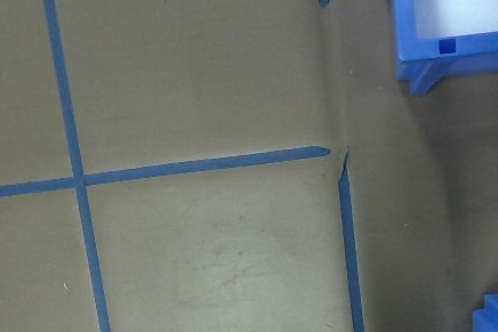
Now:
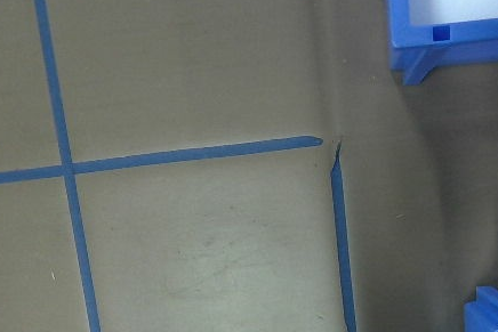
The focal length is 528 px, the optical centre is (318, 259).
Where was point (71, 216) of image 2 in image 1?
[82, 227]
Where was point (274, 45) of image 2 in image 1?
[282, 57]
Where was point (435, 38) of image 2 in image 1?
[442, 50]
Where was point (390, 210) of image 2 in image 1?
[397, 219]
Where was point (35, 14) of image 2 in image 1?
[48, 29]
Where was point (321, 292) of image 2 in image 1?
[330, 301]
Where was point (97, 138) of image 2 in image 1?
[108, 150]
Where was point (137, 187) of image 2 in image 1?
[148, 198]
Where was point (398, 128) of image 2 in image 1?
[405, 138]
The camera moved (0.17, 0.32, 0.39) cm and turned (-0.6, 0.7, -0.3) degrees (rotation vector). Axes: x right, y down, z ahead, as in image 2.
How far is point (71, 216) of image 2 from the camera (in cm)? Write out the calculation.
Same point in image 1: (82, 227)
Lens distortion: small
With the camera's turn undone = (82, 227) rotated by (0.6, -0.7, 0.3) degrees = (74, 220)
Disparity in y = 220 - 216 = 4 px, too small to triangulate
Estimated depth ~ 48.3 cm
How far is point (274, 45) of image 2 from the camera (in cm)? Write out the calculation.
Same point in image 1: (282, 57)
Lens distortion: small
With the camera's turn undone = (282, 57) rotated by (0.6, -0.7, 0.3) degrees = (276, 50)
Disparity in y = 50 - 45 = 5 px, too small to triangulate
Estimated depth ~ 45.2 cm
